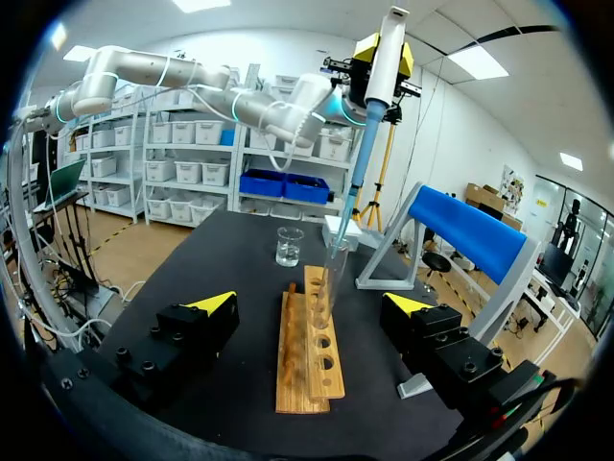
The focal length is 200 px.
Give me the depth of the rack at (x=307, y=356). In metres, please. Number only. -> 0.199
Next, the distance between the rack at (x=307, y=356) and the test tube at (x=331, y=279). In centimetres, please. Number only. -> 10.0
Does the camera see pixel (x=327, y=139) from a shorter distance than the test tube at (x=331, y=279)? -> No
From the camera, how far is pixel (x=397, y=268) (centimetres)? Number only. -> 57.2
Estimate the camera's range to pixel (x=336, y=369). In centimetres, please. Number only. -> 17.7
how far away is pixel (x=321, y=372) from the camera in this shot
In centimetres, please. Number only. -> 17.2
